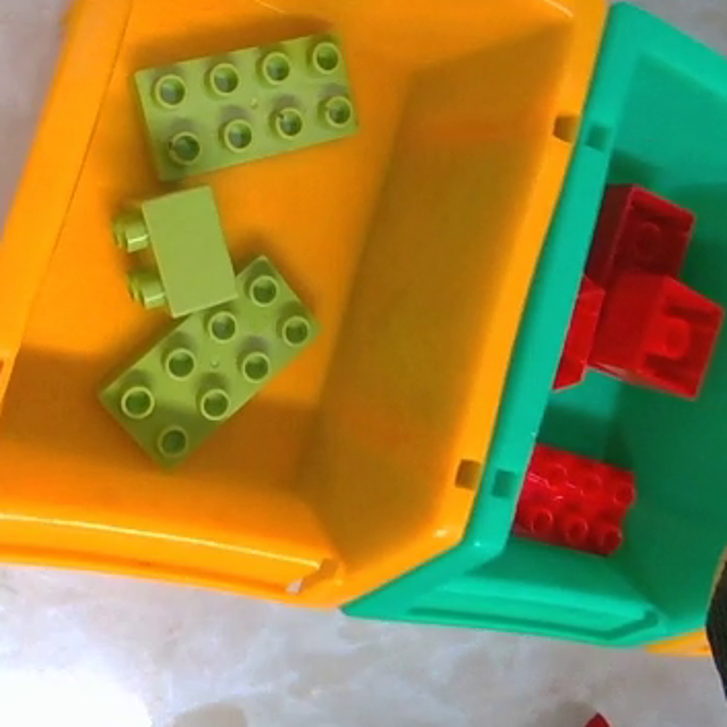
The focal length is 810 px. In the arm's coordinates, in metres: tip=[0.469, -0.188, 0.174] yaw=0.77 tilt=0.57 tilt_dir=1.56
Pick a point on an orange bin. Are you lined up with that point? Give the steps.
Orange bin: pixel (419, 277)
Going straight down, the gripper lands at: (89, 367)
Error right in the picture ≈ 0.086 m
Error up in the picture ≈ 0.027 m
Picture right, in the arm's axes = (cos(yaw), sin(yaw)) = (cos(0.77), sin(0.77)) = (0.718, 0.696)
Picture up, in the arm's axes = (-sin(yaw), cos(yaw)) = (-0.696, 0.718)
Move = error right × picture right + error up × picture up = 0.086 × (0.718, 0.696) + 0.027 × (-0.696, 0.718) = (0.043, 0.079) m
New position = tip + move = (0.469, -0.188) + (0.043, 0.079) = (0.512, -0.109) m
Length of the move = √(0.043² + 0.079²) = 0.090 m
Lined up (within 0.02 m)? 0.090 ≥ 0.02, so no
